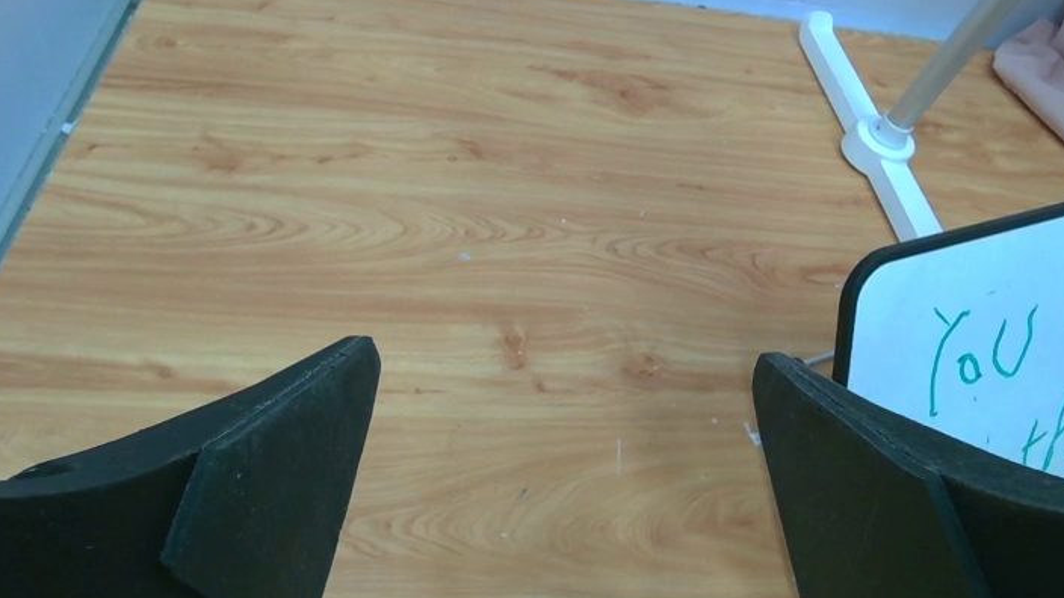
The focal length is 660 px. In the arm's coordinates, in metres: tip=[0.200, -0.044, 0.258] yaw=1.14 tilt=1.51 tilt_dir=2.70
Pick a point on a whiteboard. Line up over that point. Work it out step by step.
Whiteboard: pixel (1014, 337)
Spot straight below the gripper: (487, 587)
Offset right in the picture: about 0.242 m
Offset up in the picture: about 0.099 m
Picture right, in the arm's axes = (cos(yaw), sin(yaw)) = (cos(1.14), sin(1.14)) = (0.418, 0.909)
Picture up, in the arm's axes = (-sin(yaw), cos(yaw)) = (-0.909, 0.418)
Move = offset right * picture right + offset up * picture up = 0.242 * (0.418, 0.909) + 0.099 * (-0.909, 0.418) = (0.011, 0.261) m
Target = tip + move = (0.200, -0.044) + (0.011, 0.261) = (0.211, 0.217) m
Length of the move = sqrt(0.011^2 + 0.261^2) = 0.261 m
Lined up to begin with (within 0.02 m)? 0.261 >= 0.02, so no
